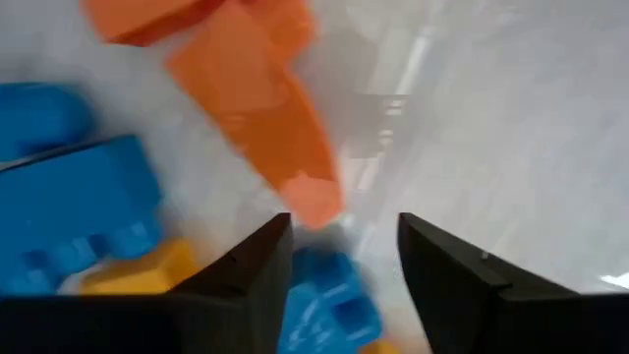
Looking down the gripper's axis, the fingertips are behind the blue block @ column 329, row 305 by 1.5in.
The axial distance from the jaws to the orange block @ column 265, row 108 is 1.5in.
On the wrist cam picture, the orange block @ column 265, row 108 is away from where the fingers aim, vertically, by 1.4in up.
In its own frame, the gripper should go toward the blue block @ column 329, row 305 by 0.1in left and 2.6in down.
